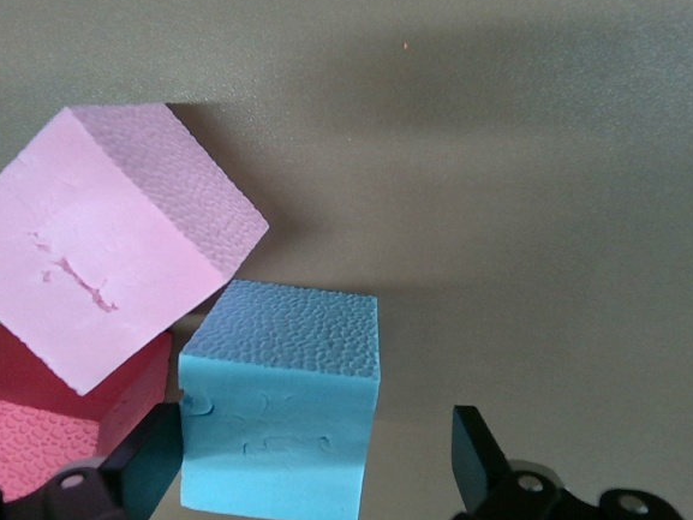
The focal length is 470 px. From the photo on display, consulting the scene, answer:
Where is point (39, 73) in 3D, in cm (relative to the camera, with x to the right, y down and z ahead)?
(-11.1, -6.7, 16.6)

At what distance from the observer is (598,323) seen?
7.52 inches

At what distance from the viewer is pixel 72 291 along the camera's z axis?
0.422ft

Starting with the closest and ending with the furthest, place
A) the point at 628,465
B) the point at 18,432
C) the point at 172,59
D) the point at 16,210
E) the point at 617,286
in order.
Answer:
the point at 16,210 → the point at 18,432 → the point at 172,59 → the point at 617,286 → the point at 628,465

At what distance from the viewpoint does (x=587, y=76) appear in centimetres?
16.0

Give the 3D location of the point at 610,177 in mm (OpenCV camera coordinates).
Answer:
(98, -31, 171)

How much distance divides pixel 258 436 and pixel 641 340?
0.16 m

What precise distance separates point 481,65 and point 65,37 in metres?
0.15

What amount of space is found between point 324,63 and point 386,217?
0.197 feet

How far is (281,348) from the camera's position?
0.15 m

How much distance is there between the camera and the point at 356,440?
0.464ft

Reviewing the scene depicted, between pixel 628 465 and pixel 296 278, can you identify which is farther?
pixel 628 465

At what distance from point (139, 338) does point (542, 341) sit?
154mm

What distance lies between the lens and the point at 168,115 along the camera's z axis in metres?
0.16

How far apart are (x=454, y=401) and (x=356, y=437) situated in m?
0.08

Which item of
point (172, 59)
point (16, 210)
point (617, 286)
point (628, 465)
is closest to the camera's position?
point (16, 210)

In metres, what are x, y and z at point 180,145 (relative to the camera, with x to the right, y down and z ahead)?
(-0.057, -0.039, 0.158)

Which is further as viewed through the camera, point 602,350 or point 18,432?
point 602,350

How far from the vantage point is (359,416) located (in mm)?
139

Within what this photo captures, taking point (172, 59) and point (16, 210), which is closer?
point (16, 210)

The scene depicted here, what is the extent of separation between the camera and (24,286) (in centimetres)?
12.9

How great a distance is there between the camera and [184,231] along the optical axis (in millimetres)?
128
